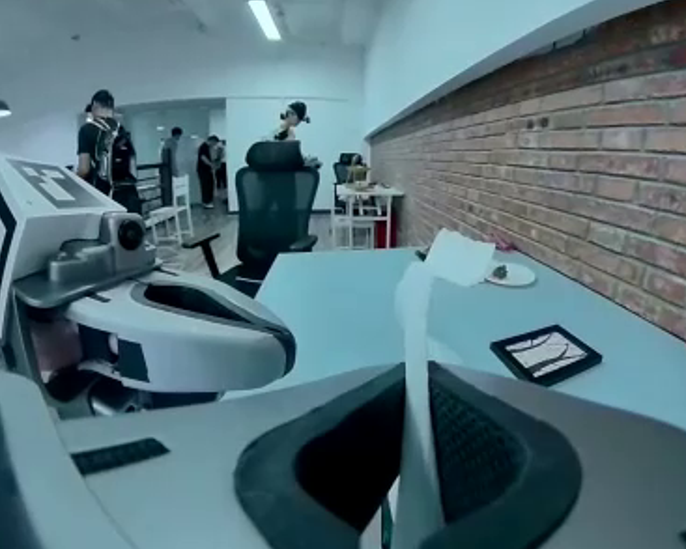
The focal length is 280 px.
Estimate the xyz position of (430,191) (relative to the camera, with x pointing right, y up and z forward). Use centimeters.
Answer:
(56.2, 54.1, 171.7)

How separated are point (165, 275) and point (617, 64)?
85.7cm

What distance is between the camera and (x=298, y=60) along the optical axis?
13.400 feet

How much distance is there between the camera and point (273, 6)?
9.184ft

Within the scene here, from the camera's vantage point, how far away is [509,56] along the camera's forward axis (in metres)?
0.63

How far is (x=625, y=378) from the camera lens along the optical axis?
28.7cm

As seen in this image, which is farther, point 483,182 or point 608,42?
point 483,182

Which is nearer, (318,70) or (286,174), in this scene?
(286,174)

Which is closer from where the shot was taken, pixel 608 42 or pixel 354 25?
pixel 608 42

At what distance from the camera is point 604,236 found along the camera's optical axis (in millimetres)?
477

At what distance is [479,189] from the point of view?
42.58 inches

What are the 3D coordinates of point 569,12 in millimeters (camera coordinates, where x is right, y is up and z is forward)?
(453, 560, 310)

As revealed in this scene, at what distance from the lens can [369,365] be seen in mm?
429

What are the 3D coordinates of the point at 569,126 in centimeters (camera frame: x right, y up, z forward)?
(59.1, 39.0, 52.3)

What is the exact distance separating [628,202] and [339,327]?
670mm

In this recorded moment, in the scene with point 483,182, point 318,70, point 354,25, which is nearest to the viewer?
point 483,182

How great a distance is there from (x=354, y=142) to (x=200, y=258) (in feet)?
9.88

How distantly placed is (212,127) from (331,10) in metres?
2.98

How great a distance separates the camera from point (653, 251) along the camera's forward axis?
0.35m

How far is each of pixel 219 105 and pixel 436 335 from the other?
223.39 inches

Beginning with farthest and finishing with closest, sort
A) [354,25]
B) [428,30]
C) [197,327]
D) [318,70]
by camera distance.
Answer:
[318,70] > [354,25] > [428,30] > [197,327]

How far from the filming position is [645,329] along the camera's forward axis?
0.36 m

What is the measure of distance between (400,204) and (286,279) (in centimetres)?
207.7
